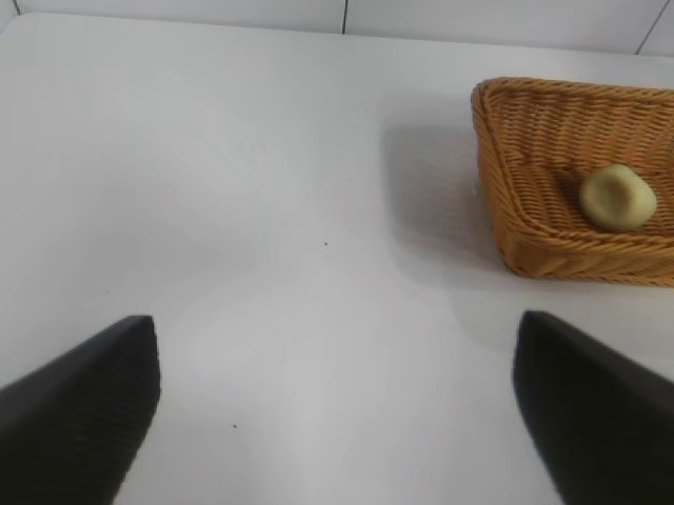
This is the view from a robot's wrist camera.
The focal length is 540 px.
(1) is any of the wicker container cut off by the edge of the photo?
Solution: yes, on the right side
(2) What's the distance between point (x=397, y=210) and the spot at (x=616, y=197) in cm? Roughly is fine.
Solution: My estimate is 19 centimetres.
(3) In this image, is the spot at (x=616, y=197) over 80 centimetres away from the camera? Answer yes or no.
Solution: no
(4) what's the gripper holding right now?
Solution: the gripper isn't holding anything.
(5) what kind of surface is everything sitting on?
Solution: a plain white tabletop
